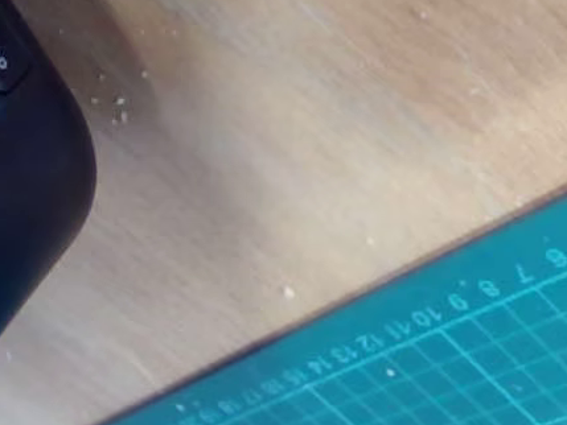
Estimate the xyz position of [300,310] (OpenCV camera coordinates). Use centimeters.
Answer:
(0.6, 3.8, 38.0)

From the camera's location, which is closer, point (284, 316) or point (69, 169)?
point (69, 169)

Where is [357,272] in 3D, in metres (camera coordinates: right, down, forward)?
(0.027, 0.022, 0.356)

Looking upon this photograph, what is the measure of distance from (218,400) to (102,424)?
0.258 feet

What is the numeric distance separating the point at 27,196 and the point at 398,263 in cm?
13.0

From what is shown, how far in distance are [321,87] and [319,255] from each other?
0.072 metres

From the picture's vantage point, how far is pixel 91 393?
1.539 feet

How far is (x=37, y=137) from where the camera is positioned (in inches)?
11.39

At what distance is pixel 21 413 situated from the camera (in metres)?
0.501

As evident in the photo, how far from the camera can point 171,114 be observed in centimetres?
33.9

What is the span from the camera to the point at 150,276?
0.399 meters

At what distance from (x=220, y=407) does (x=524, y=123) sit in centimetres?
20.9

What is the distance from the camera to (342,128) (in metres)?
0.316

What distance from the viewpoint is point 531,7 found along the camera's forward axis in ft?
0.874

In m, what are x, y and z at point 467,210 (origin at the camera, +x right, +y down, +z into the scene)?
(0.060, -0.001, 0.320)

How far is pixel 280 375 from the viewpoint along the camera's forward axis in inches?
16.00

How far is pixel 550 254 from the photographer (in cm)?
31.5

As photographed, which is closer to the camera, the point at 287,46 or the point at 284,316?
the point at 287,46

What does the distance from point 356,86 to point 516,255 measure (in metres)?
0.078

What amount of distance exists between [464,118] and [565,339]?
0.309 feet
